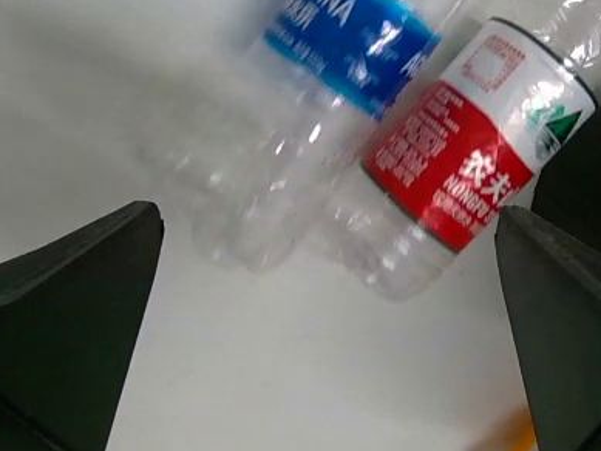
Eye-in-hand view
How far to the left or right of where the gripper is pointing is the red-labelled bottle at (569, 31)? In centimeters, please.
9.5 cm right.
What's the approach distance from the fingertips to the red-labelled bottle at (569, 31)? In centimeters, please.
11.2 cm.
